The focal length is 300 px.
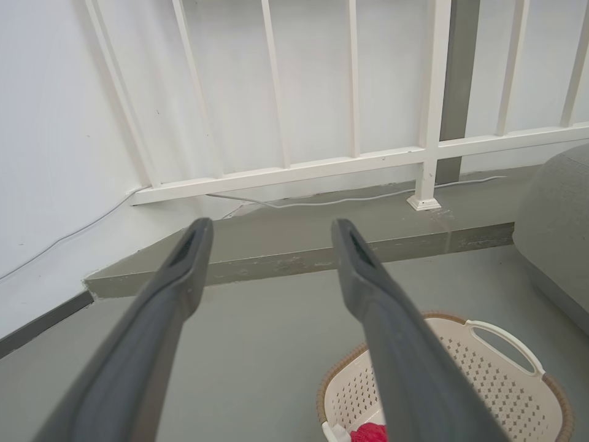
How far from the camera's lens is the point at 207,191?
2.787 feet

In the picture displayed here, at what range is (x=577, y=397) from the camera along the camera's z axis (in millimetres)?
517

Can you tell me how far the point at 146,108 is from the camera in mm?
786

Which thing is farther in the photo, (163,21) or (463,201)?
(463,201)

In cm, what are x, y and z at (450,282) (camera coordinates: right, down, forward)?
(37.6, 14.8, 77.4)

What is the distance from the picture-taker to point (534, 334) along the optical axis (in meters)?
0.63

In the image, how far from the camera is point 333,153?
91.3cm

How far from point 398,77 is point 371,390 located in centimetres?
90.3

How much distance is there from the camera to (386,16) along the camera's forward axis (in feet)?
2.94

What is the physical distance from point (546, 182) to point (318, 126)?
526 millimetres

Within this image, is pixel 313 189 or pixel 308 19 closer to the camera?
pixel 308 19

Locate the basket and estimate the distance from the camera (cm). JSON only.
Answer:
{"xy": [488, 375], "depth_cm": 49.9}

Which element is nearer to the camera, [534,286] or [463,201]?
[534,286]

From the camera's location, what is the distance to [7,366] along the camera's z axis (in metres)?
0.66

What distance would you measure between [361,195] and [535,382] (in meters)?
0.71

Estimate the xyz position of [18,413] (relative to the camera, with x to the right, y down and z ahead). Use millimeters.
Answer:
(-579, 409, 559)

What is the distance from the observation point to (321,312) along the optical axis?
731 millimetres

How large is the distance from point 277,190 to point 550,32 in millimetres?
932
